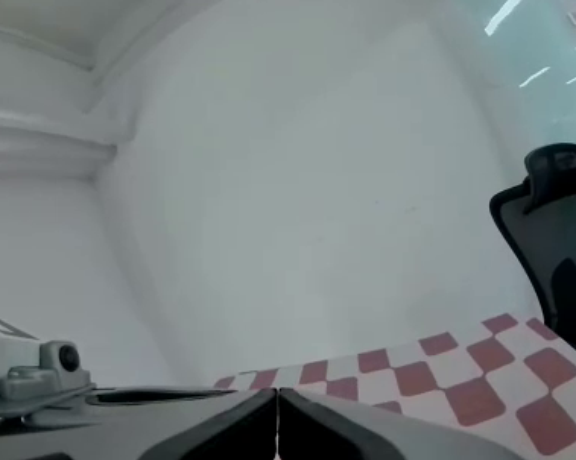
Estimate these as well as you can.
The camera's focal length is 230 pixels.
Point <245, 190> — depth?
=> That's 42.8 inches.
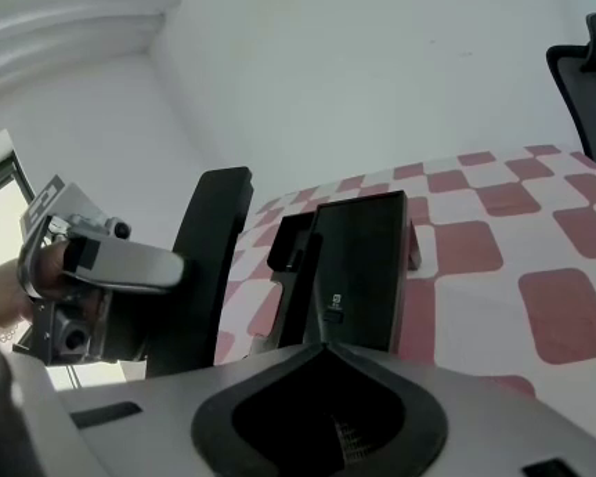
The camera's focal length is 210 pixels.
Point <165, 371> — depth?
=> That's 4.2 inches.
